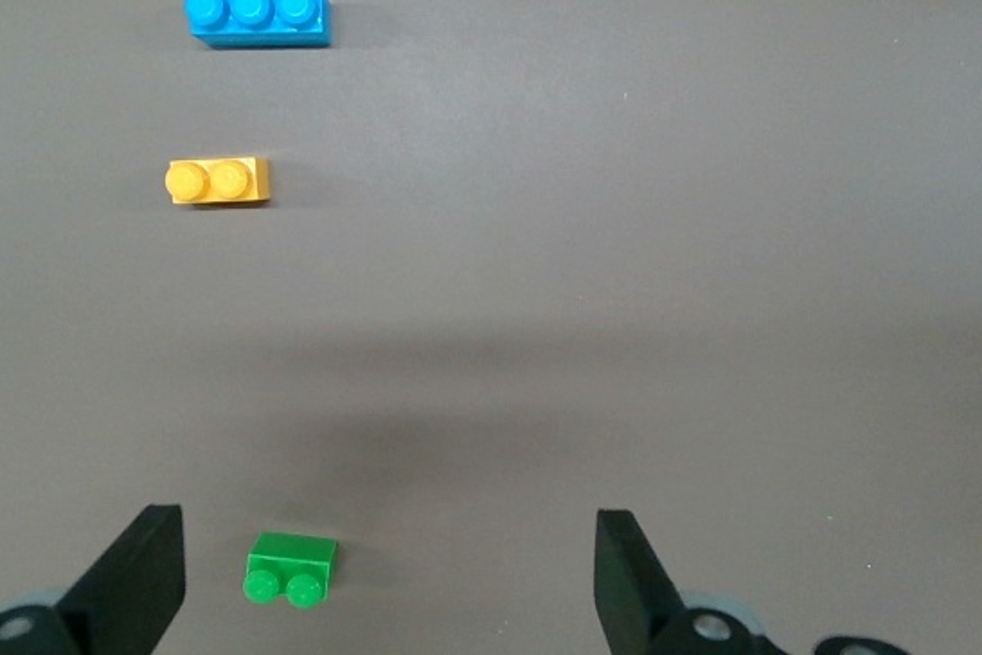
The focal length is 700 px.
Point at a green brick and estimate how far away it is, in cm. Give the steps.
Position in the image: (290, 565)
Endpoints: (248, 565), (331, 575)
Size in the image = √((331 − 248)² + (575 − 565)²) = 84 px
Physical size ≈ 6.4 cm
Depth = focal length × physical size / size in the image = 700 × 6.4 / 84 = 53.3 cm
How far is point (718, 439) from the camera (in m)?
0.556
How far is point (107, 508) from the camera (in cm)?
56.0
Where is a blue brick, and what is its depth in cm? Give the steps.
Position in the image: (249, 17)
Endpoints: (188, 17), (328, 14)
Size in the image = √((328 − 188)² + (17 − 14)²) = 140 px
Physical size ≈ 9.6 cm
Depth = focal length × physical size / size in the image = 700 × 9.6 / 140 = 48.0 cm
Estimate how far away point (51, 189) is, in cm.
53.7
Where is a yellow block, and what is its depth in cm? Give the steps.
Position in the image: (234, 179)
Endpoints: (166, 182), (268, 178)
Size in the image = √((268 − 166)² + (182 − 178)²) = 102 px
Physical size ≈ 7.1 cm
Depth = focal length × physical size / size in the image = 700 × 7.1 / 102 = 48.7 cm
